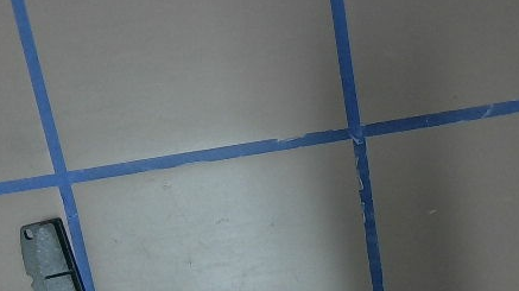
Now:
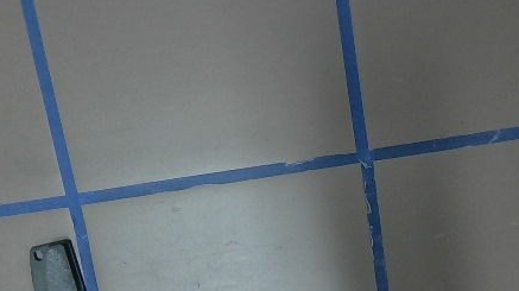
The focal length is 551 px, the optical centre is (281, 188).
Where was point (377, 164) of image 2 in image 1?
[369, 140]
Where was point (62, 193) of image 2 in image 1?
[51, 171]
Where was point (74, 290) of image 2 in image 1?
[65, 269]
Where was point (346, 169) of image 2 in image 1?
[337, 145]
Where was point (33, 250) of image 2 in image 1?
[23, 229]
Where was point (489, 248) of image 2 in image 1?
[482, 224]
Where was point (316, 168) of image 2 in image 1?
[307, 144]
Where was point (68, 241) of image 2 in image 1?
[58, 220]
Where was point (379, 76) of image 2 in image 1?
[371, 50]
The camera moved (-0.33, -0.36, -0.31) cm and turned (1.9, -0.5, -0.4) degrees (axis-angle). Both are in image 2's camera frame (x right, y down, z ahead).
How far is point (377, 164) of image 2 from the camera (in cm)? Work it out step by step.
Match in image 1: (369, 140)
Lens distortion: small
Corrected for the turn = (369, 140) rotated by (-1.9, 0.5, 0.4) degrees = (374, 159)
Parallax in y = 159 - 164 = -5 px, too small to triangulate
Depth ≈ 44.1 cm
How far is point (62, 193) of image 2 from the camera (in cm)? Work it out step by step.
Match in image 1: (51, 171)
Lens distortion: small
Corrected for the turn = (51, 171) rotated by (-1.9, 0.5, 0.4) degrees = (57, 188)
Parallax in x = 57 - 62 = -5 px, too small to triangulate
Depth ≈ 45.0 cm
